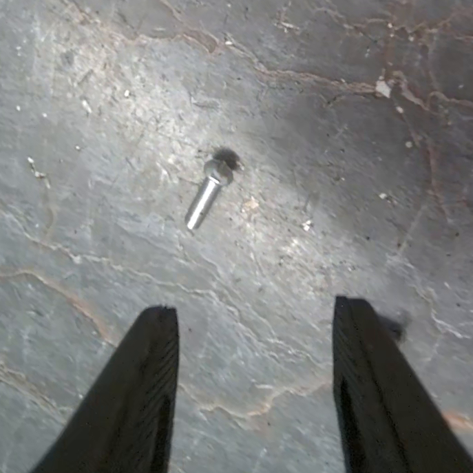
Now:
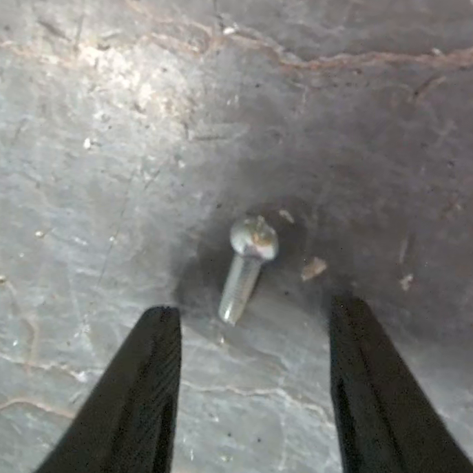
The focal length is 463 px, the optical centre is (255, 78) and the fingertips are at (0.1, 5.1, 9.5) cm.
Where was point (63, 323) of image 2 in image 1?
[76, 215]
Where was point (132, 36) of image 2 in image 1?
[171, 33]
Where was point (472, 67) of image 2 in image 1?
[361, 93]
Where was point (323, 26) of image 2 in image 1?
[282, 52]
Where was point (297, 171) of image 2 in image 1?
[252, 137]
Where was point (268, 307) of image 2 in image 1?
[215, 226]
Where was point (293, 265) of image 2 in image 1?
[238, 199]
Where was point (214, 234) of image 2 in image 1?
[192, 169]
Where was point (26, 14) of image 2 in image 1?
[111, 7]
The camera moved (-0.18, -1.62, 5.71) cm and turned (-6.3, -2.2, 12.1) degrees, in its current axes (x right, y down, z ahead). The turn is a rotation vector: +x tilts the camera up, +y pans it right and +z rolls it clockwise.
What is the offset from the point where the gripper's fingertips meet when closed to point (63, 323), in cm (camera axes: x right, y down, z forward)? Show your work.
Same point in image 1: (76, 215)
Lens distortion: small
Without the rotation = (76, 215) rotated by (6.3, 2.2, -12.1) degrees = (127, 191)
Shift in y = 191 - 323 = -132 px
Pixels from centre = 191 - 78 = 113 px
Depth = (focal length × move down - pixels from centre × move ahead) / shift = (463 × (-1.62) - 113 × 5.71) / (-132) = (-750.06 - 645.23) / (-132) = -1395.29 / (-132) = 10.6 cm
Right of the camera ≈ -4.4 cm
Down from the camera ≈ 5.2 cm
From the fingertips = (right, down, depth) - fingertips = (-4.4, 5.2, 10.6) - (0.1, 5.1, 9.5) = (-4.5, 0.1, 1.1) cm
If I closed now, would that point be between the fingertips? maybe
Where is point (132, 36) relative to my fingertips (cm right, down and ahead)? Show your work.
Same point in image 1: (171, 33)
Lens distortion: small
Without the rotation = (171, 33) rotated by (6.3, 2.2, -12.1) degrees = (175, -1)
Shift in x = 175 - 132 = 43 px
Pixels from centre = 175 - 255 = -80 px
Depth = (focal length × move right - pixels from centre × move ahead) / shift = (463 × (-0.18) - (-80) × 5.71) / 43 = (-83.34 - (-456.8)) / 43 = 373.46 / 43 = 8.7 cm
Right of the camera = (x - centre x) × depth / focal length = (132 - 255) × 8.7 / 463 = -2.3 cm
Down from the camera = (y - centre y) × depth / focal length = (36 - 78) × 8.7 / 463 = -0.8 cm
From the fingertips = (right, down, depth) - fingertips = (-2.3, -0.8, 8.7) - (0.1, 5.1, 9.5) = (-2.4, -5.9, -0.8) cm
If I closed now, would that point be between the fingertips? no
